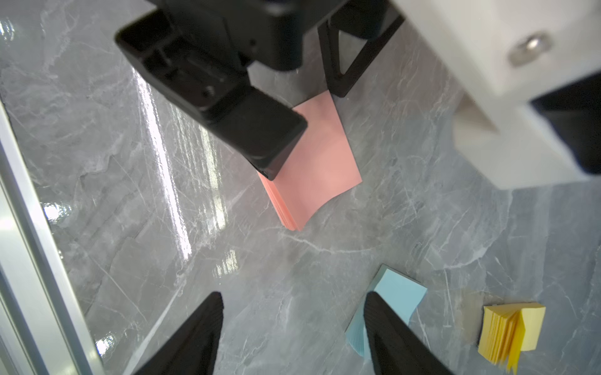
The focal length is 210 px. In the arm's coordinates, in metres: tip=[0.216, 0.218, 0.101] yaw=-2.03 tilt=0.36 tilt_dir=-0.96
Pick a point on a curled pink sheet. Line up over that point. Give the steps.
Curled pink sheet: pixel (318, 173)
Spot straight below the gripper: (276, 229)
Error right in the picture ~ 0.034 m
Error up in the picture ~ 0.046 m
Picture right, in the arm's axes = (cos(yaw), sin(yaw)) = (cos(-2.03), sin(-2.03)) = (-0.443, -0.896)
Picture up, in the arm's axes = (-sin(yaw), cos(yaw)) = (0.896, -0.443)
Move = error right * picture right + error up * picture up = 0.034 * (-0.443, -0.896) + 0.046 * (0.896, -0.443) = (0.026, -0.051) m
New position = tip + move = (0.216, 0.218) + (0.026, -0.051) = (0.242, 0.167) m
Length of the move = sqrt(0.026**2 + (-0.051)**2) = 0.057 m
Already lined up (within 0.02 m)? 0.057 >= 0.02, so no
